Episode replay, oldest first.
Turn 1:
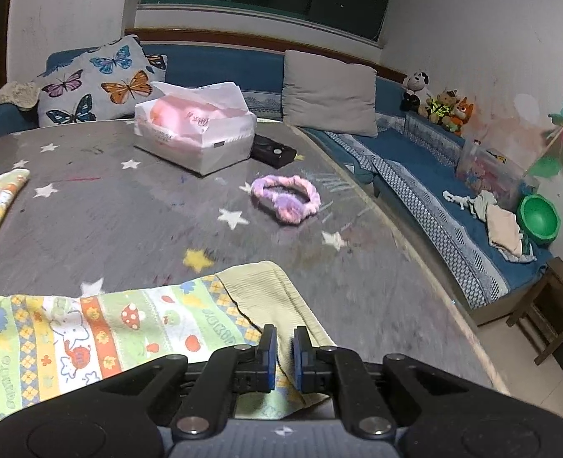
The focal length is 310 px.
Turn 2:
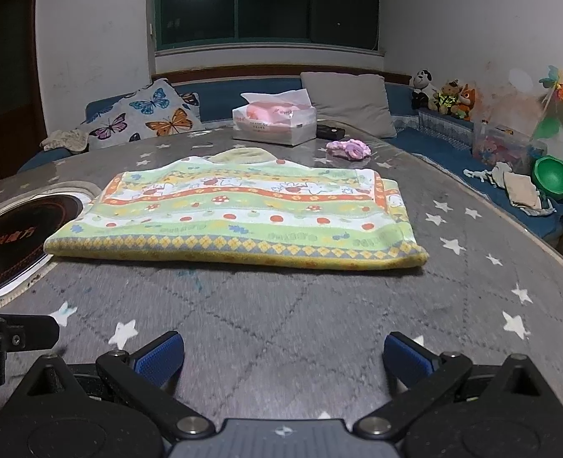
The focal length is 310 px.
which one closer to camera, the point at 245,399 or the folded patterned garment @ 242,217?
Going with the point at 245,399.
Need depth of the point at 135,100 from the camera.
About 146.8 centimetres from the camera.
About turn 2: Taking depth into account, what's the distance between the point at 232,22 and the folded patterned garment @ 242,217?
Around 272.8 centimetres.
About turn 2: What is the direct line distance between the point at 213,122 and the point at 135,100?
They're about 51.8 centimetres apart.
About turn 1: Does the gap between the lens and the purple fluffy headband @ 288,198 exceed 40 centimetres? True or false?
false
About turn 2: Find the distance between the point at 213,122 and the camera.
Somewhere near 181.6 centimetres.
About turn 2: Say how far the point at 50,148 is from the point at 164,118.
62.3 centimetres or so.
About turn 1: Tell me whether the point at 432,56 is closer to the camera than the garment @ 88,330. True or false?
false
